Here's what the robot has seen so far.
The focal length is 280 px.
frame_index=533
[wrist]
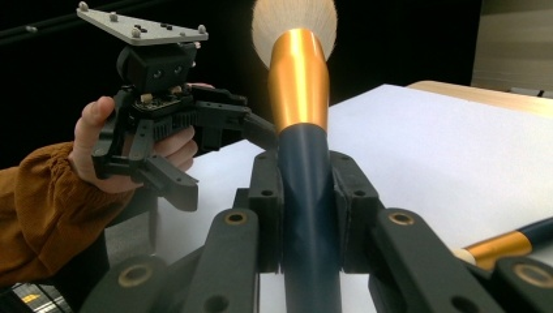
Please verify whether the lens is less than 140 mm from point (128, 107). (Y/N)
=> N
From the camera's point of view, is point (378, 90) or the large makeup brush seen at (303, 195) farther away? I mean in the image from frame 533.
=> point (378, 90)
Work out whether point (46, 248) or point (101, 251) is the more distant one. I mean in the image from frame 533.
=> point (101, 251)
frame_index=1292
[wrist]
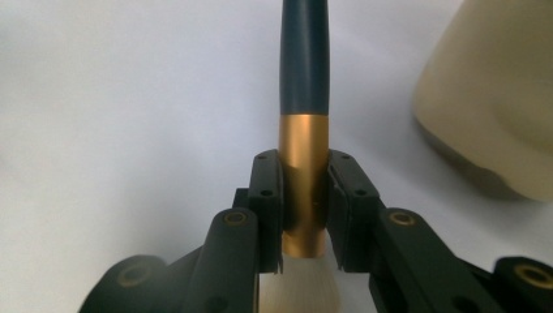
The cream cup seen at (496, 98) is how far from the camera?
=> 90 mm
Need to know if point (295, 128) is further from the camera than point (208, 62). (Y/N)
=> N
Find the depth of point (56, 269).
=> 171 mm
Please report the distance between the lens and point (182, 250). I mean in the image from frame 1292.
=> 158 mm
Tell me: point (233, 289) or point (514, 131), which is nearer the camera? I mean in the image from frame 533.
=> point (233, 289)
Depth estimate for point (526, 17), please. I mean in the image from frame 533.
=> 1148 mm
